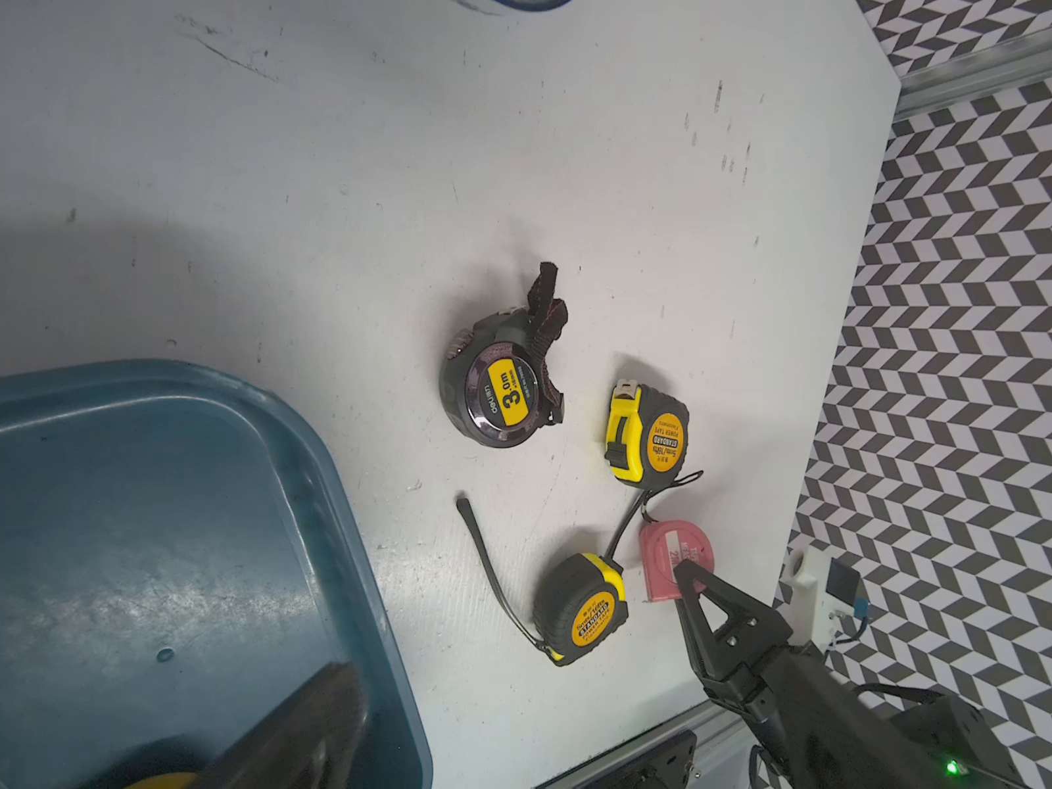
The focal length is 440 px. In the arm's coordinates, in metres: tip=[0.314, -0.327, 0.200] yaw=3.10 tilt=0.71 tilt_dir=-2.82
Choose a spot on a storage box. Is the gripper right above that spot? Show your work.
Storage box: pixel (118, 546)
Spot straight below the gripper: (351, 480)
Gap right in the image: about -0.083 m
Gap up in the image: about -0.021 m
Image right, in the arm's axes = (cos(yaw), sin(yaw)) = (cos(3.10), sin(3.10)) = (-0.999, 0.042)
Image up, in the arm's axes = (-sin(yaw), cos(yaw)) = (-0.042, -0.999)
Move = gap right * image right + gap up * image up = -0.083 * (-0.999, 0.042) + (-0.021) * (-0.042, -0.999) = (0.084, 0.017) m
New position = tip + move = (0.314, -0.327) + (0.084, 0.017) = (0.398, -0.310) m
Length of the move = sqrt(0.084^2 + 0.017^2) = 0.086 m
Lined up (within 0.02 m)? 0.086 >= 0.02, so no
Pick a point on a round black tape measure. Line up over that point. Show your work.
Round black tape measure: pixel (500, 396)
Spot straight below the gripper: (351, 480)
Gap right in the image: about 0.086 m
Gap up in the image: about 0.023 m
Image right, in the arm's axes = (cos(yaw), sin(yaw)) = (cos(3.10), sin(3.10)) = (-0.999, 0.042)
Image up, in the arm's axes = (-sin(yaw), cos(yaw)) = (-0.042, -0.999)
Move = gap right * image right + gap up * image up = 0.086 * (-0.999, 0.042) + 0.023 * (-0.042, -0.999) = (-0.087, -0.019) m
New position = tip + move = (0.314, -0.327) + (-0.087, -0.019) = (0.227, -0.346) m
Length of the move = sqrt((-0.087)^2 + (-0.019)^2) = 0.089 m
Lined up already (within 0.02 m)? 0.089 >= 0.02, so no
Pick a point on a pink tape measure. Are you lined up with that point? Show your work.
Pink tape measure: pixel (669, 554)
Spot straight below the gripper: (351, 480)
Gap right in the image: about 0.253 m
Gap up in the image: about -0.128 m
Image right, in the arm's axes = (cos(yaw), sin(yaw)) = (cos(3.10), sin(3.10)) = (-0.999, 0.042)
Image up, in the arm's axes = (-sin(yaw), cos(yaw)) = (-0.042, -0.999)
Move = gap right * image right + gap up * image up = 0.253 * (-0.999, 0.042) + (-0.128) * (-0.042, -0.999) = (-0.247, 0.138) m
New position = tip + move = (0.314, -0.327) + (-0.247, 0.138) = (0.067, -0.189) m
Length of the move = sqrt((-0.247)^2 + 0.138^2) = 0.283 m
Lined up (within 0.02 m)? 0.283 >= 0.02, so no
